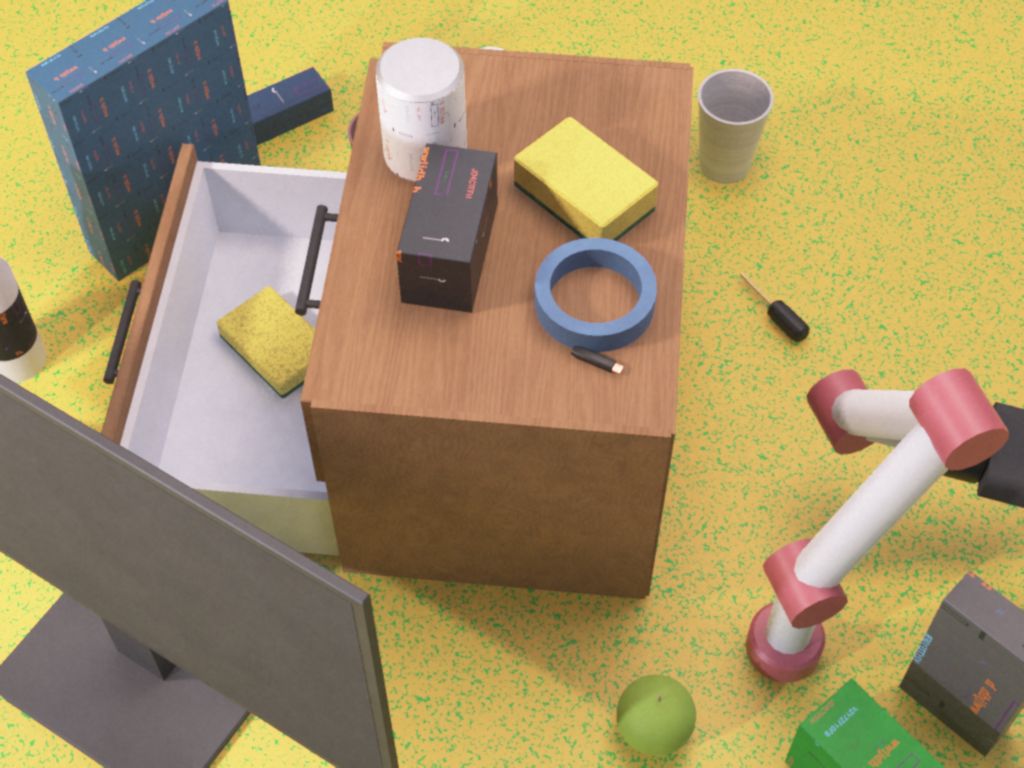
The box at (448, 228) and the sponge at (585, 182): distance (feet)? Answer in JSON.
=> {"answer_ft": 0.5}
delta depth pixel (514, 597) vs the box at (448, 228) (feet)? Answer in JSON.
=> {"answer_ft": 0.7}
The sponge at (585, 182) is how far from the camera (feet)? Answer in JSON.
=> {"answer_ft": 4.5}
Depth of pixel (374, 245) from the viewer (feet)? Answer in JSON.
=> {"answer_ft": 4.5}
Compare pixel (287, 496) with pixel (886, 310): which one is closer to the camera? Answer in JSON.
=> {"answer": "pixel (287, 496)"}
